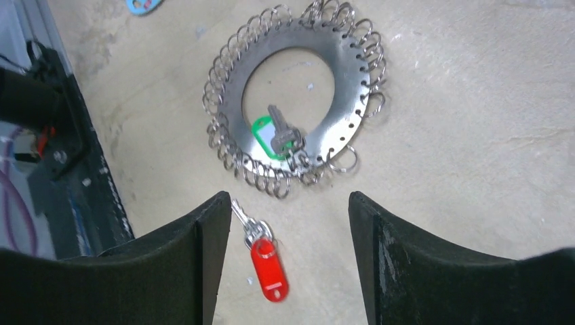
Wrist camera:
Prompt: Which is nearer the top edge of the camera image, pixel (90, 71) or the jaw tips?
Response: Pixel (90, 71).

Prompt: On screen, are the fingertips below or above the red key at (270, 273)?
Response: Above.

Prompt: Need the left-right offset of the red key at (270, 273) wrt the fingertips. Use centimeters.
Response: 1.6cm to the left.

